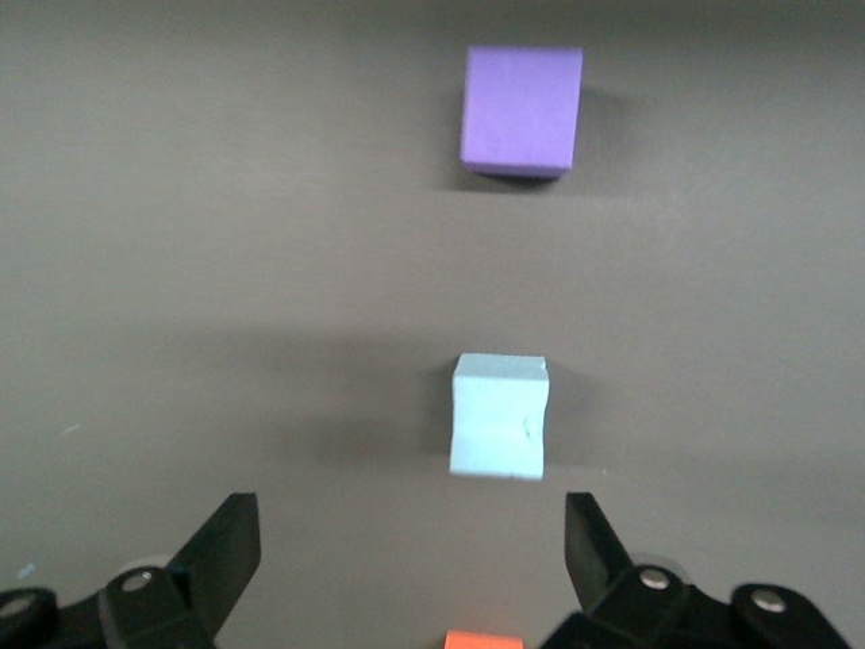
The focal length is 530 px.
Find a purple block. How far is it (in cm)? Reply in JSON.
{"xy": [521, 88], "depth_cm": 28.1}
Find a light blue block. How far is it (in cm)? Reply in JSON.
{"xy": [500, 391], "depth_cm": 29.4}
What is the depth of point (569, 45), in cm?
32.6
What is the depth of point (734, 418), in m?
0.351
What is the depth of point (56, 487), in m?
0.443
